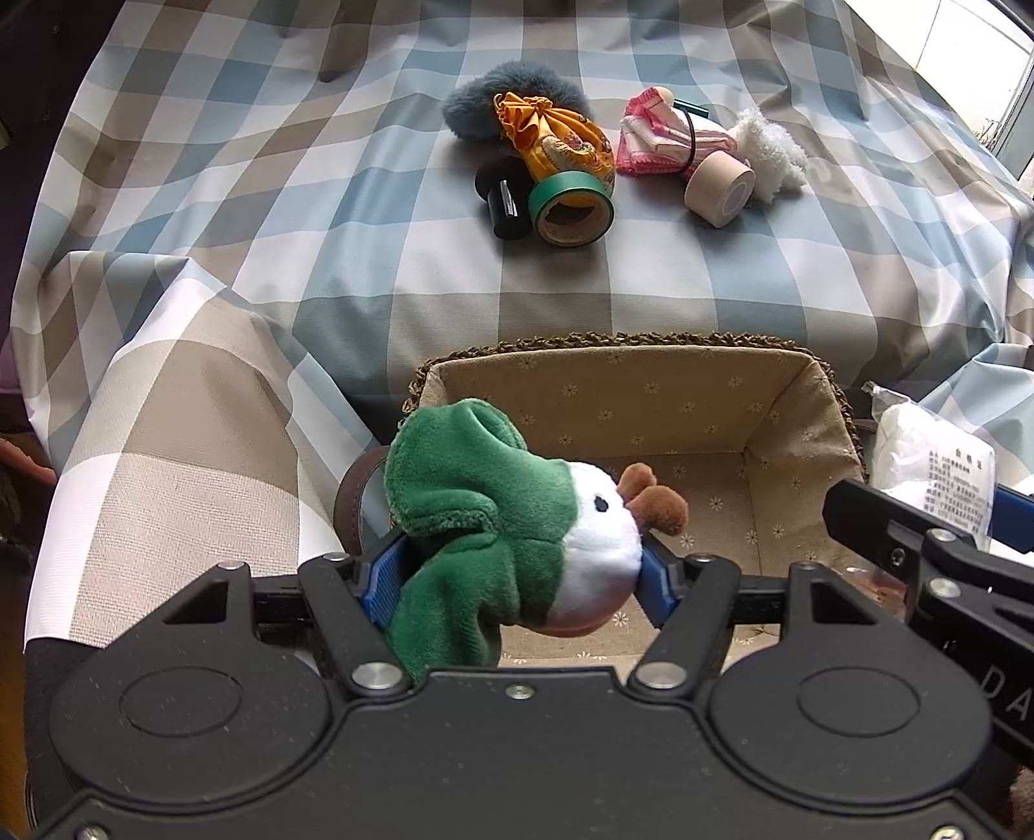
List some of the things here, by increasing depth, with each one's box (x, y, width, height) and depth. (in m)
1. beige tape roll: [684, 151, 71, 77]; 0.254 m
2. green tape roll: [529, 171, 86, 76]; 0.265 m
3. pink checkered cloth: [616, 87, 123, 93]; 0.269 m
4. white fluffy toy: [729, 109, 78, 95]; 0.273 m
5. gray fluffy pom-pom: [443, 60, 147, 80]; 0.284 m
6. fabric-lined wicker basket: [404, 334, 459, 343]; 0.288 m

